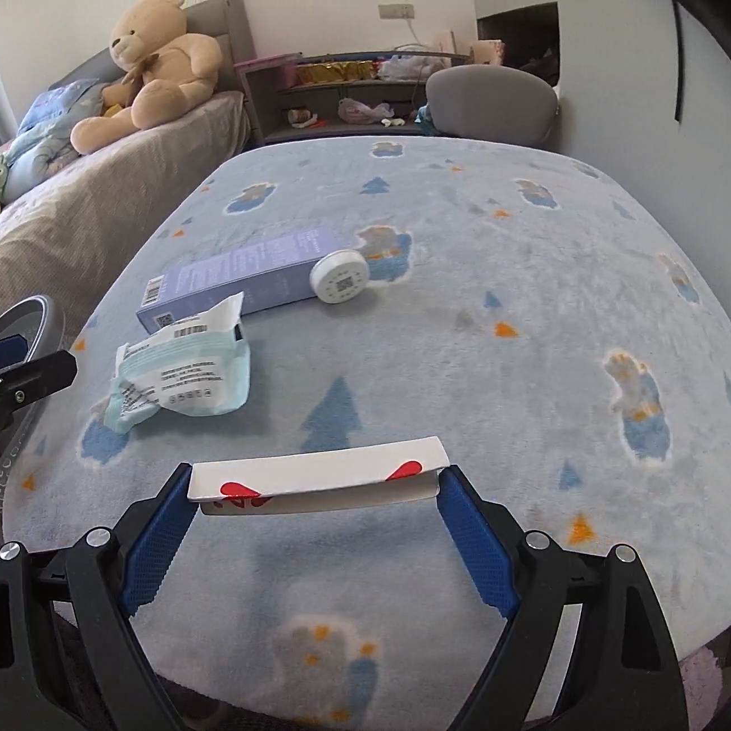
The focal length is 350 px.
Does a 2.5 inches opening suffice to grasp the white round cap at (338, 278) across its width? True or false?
true

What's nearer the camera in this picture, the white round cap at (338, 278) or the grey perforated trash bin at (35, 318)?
white round cap

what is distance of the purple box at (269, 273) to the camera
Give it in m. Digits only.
0.217

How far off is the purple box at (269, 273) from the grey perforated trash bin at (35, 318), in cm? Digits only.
33.3

